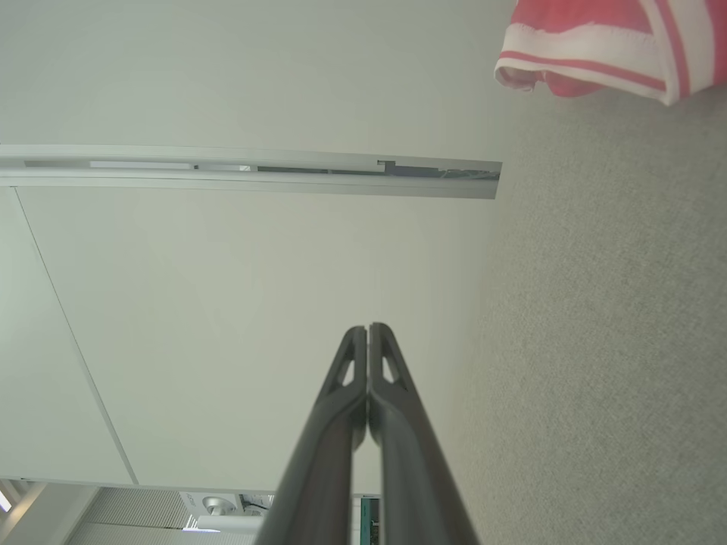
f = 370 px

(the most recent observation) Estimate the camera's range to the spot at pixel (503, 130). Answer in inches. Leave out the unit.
27.6
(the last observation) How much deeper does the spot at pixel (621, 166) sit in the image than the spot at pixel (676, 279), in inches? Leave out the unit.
1.7
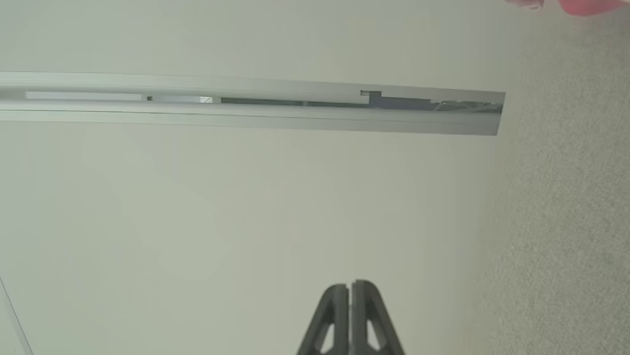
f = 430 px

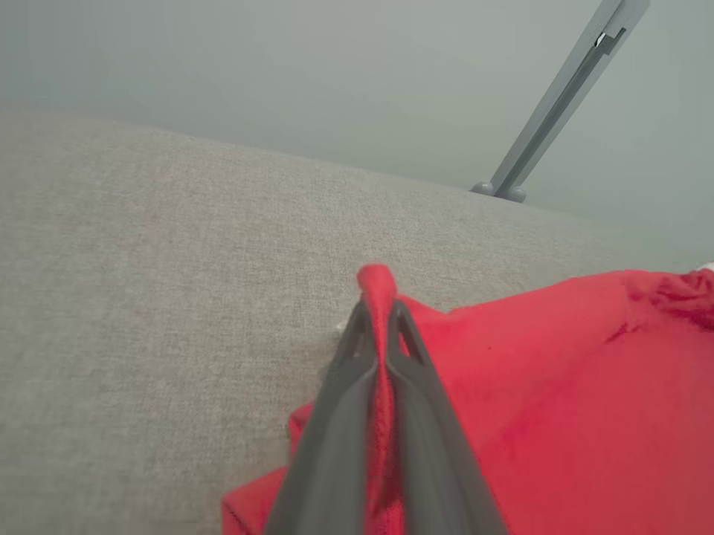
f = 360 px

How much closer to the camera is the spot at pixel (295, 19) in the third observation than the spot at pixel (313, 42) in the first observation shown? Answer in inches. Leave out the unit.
9.9
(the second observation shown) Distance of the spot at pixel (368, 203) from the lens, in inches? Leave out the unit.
32.1
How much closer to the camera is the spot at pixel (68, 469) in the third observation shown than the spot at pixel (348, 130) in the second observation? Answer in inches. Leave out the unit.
27.0
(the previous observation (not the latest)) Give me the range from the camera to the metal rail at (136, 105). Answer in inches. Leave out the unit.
31.3
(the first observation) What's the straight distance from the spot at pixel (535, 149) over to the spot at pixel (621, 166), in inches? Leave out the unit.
5.0
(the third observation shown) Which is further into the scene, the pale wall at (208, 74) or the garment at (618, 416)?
pale wall
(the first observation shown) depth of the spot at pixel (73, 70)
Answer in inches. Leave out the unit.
27.4
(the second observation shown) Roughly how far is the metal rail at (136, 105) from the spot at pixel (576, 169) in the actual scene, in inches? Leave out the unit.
28.3
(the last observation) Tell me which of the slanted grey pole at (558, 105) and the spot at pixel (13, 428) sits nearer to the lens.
spot at pixel (13, 428)
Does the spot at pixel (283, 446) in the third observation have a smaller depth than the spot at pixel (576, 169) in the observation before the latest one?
yes
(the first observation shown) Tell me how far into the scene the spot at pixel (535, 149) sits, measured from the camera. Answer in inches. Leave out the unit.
13.1
